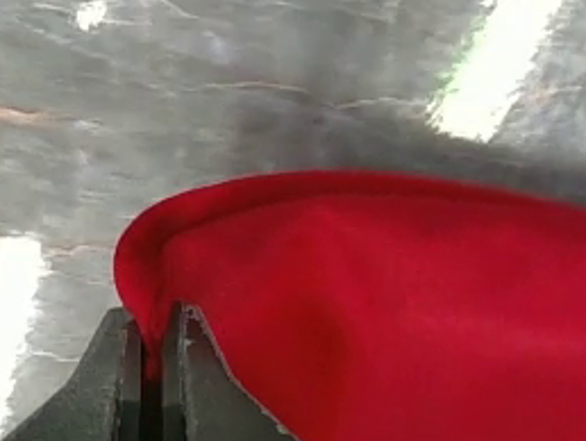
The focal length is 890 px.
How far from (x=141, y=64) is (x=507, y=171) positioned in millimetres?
75

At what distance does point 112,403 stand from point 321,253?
79 mm

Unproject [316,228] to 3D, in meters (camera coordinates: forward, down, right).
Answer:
(0.173, 0.002, 0.004)

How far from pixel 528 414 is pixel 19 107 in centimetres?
12.1

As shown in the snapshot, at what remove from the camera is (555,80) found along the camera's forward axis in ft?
0.56

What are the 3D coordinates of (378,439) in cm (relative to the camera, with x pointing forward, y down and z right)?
(18.4, 4.4, 1.7)

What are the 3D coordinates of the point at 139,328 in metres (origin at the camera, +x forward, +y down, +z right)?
(0.132, 0.016, -0.023)

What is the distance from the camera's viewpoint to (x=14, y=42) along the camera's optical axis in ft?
0.58

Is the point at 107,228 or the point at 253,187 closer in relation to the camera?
the point at 253,187

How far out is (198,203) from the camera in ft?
0.56

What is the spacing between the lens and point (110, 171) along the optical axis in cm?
19.0

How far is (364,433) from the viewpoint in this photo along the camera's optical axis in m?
0.18

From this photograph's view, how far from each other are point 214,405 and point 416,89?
0.303 feet

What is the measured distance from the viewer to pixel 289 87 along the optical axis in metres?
0.18

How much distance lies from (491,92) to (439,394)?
0.196 ft

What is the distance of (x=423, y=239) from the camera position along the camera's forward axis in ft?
0.58

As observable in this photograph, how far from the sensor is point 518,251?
0.583 feet

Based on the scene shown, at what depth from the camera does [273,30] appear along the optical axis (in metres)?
0.17

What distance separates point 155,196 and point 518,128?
0.07 meters
